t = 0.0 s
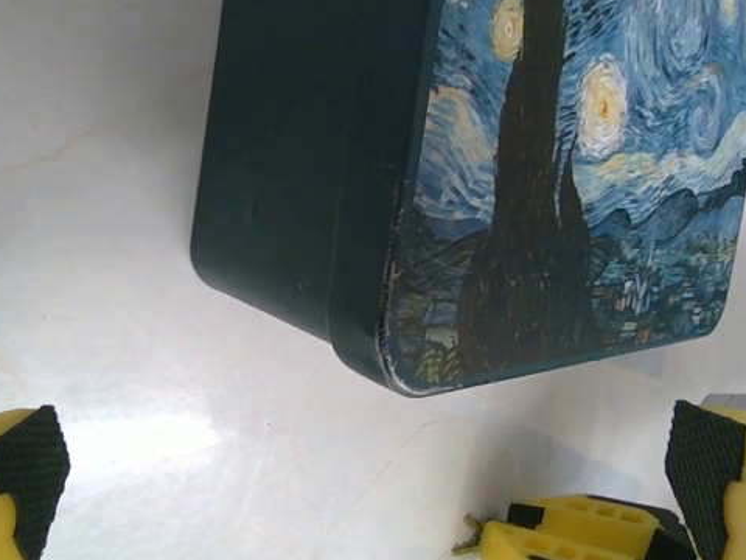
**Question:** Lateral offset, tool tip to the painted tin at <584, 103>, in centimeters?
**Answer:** Probably 4.9 cm to the right.

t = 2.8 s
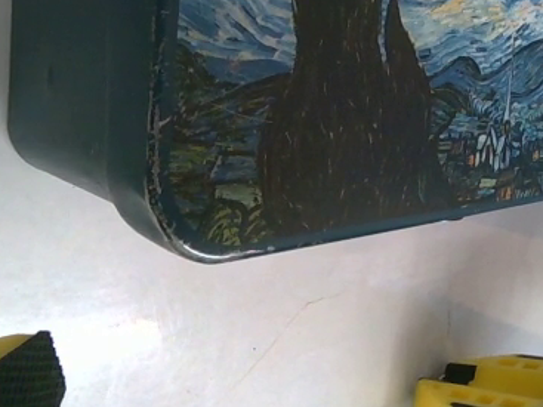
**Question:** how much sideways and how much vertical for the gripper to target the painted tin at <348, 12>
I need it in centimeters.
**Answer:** Move the gripper 0.1 cm to the right and 4.8 cm up.

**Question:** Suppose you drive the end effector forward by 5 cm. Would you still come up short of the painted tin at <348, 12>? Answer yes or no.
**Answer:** No

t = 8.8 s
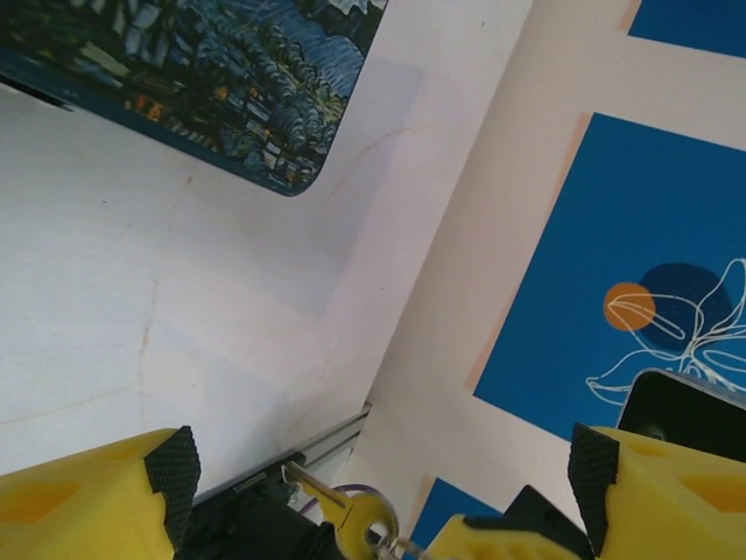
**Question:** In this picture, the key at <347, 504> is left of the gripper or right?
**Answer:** The key at <347, 504>? left.

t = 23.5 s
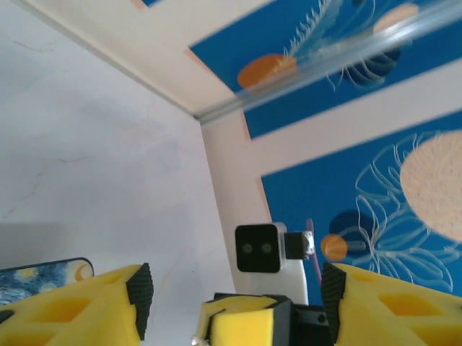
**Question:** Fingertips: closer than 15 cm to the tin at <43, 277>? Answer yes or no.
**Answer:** No

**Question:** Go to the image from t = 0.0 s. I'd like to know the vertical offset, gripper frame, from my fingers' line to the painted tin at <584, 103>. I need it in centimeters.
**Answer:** Estimate: 3.6 cm up.

